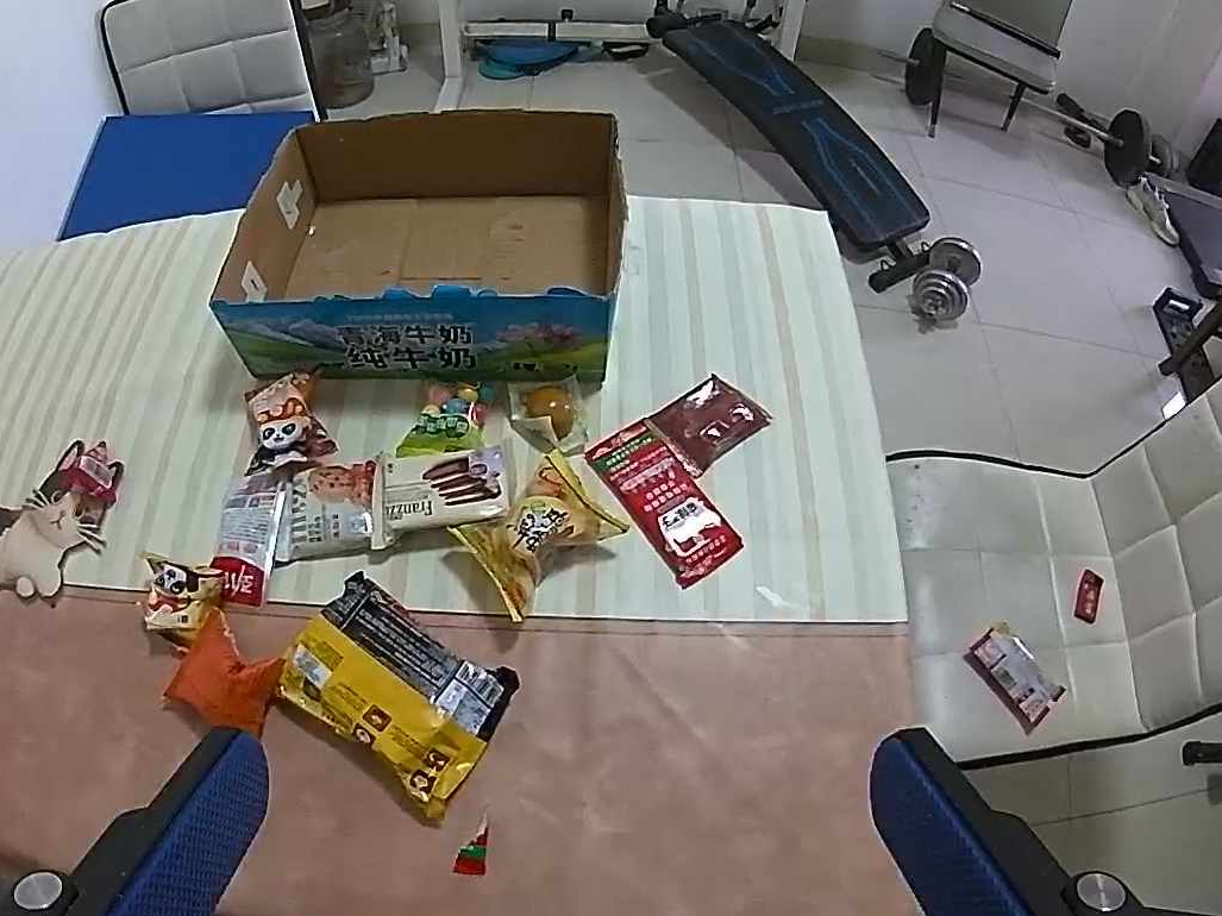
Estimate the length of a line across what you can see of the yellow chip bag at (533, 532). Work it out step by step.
Actual size ≈ 9.7 cm
Endpoints: (486, 573), (584, 489)
Size in pixels = √((584 - 486)² + (573 - 489)²) = 129 px
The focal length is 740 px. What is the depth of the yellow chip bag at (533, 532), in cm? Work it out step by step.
Depth = focal length × actual size / size in pixels = 740 × 9.7 / 129 = 55.6 cm
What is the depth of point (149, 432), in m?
0.59
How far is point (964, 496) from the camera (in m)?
0.93
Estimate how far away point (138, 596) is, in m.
0.52
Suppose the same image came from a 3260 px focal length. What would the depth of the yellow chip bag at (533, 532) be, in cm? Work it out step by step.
Depth = focal length × actual size / size in pixels = 3260 × 9.7 / 129 = 245.1 cm
